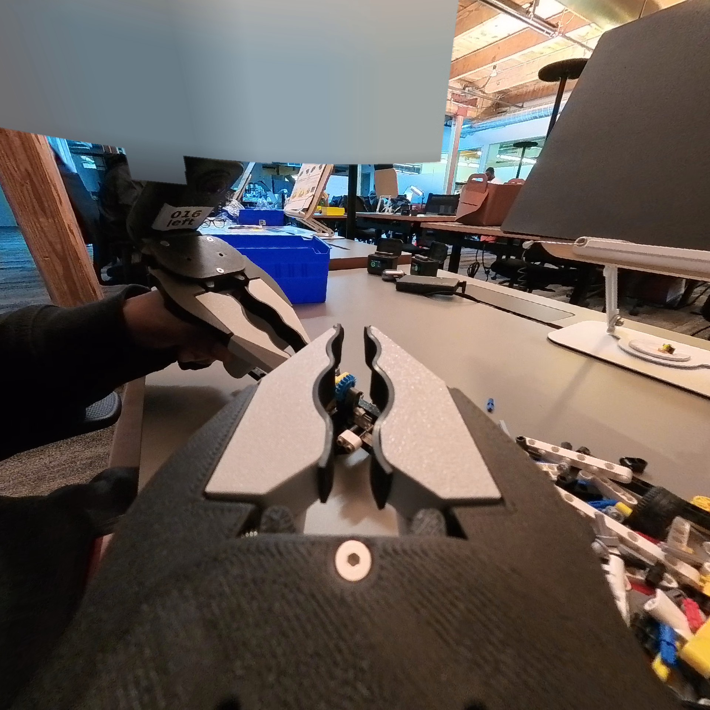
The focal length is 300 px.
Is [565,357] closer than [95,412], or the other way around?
[95,412]

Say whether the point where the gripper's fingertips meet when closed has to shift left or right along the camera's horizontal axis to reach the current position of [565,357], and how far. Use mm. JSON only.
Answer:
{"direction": "right", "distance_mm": 285}

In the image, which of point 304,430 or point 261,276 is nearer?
point 304,430

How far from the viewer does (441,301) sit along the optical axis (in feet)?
2.03

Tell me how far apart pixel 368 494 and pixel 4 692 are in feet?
0.59

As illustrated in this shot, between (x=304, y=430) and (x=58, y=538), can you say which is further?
(x=58, y=538)

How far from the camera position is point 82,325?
25.7 cm

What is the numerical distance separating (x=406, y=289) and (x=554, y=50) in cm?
664.7

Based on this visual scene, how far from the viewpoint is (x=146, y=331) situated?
0.26m

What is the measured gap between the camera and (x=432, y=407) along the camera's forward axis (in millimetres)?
86

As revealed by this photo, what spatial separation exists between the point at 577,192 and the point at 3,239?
23.216 ft

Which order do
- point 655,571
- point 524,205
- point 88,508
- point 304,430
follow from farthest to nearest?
point 524,205 > point 88,508 > point 655,571 > point 304,430

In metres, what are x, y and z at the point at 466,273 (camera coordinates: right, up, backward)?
(1.336, 0.985, -3.582)

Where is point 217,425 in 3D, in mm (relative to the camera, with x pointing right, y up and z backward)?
(-37, -19, -80)

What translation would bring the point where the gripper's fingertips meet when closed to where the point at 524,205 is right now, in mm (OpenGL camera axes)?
(263, 219, -311)

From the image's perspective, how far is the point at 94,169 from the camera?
384.7 centimetres

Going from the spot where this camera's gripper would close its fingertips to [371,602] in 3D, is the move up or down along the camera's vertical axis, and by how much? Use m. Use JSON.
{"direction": "down", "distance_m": 0.052}

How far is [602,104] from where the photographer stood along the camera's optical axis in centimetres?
40.5

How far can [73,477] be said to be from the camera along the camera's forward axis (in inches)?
40.54

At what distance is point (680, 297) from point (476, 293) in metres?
3.80

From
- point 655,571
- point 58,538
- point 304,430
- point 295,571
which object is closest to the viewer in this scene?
point 295,571

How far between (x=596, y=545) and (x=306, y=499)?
0.584ft

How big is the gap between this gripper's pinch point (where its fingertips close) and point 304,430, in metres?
0.08

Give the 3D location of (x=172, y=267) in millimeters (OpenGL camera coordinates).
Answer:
(-132, 64, -216)

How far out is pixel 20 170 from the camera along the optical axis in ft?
4.09

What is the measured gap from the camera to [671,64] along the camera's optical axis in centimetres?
35.2

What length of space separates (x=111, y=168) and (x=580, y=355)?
91.03 inches
